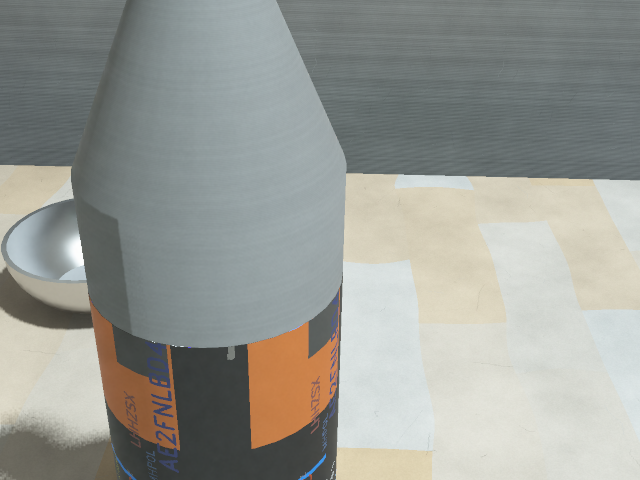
Compute the depth of the spot at pixel (607, 307) in camera coordinates.
(A) 481.8 centimetres
(B) 225.8 centimetres
(C) 105.8 centimetres
(D) 49.6 centimetres
(D)
I'm trying to figure out if the spot at pixel (135, 473) or the spot at pixel (55, 431) is closer to the camera. Which?
(A) the spot at pixel (55, 431)
(B) the spot at pixel (135, 473)
(B)
What's the depth of the spot at pixel (287, 91) in this frame?
(A) 13.6 centimetres
(B) 20.5 centimetres
(C) 30.8 centimetres
(B)
